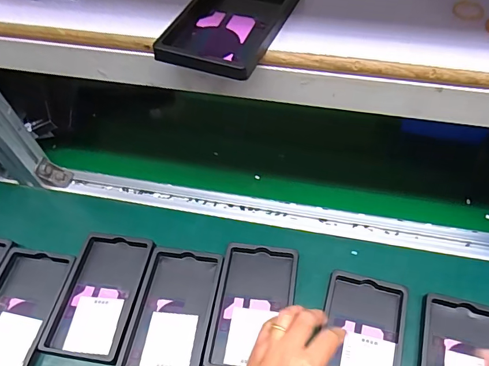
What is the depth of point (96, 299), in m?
0.477
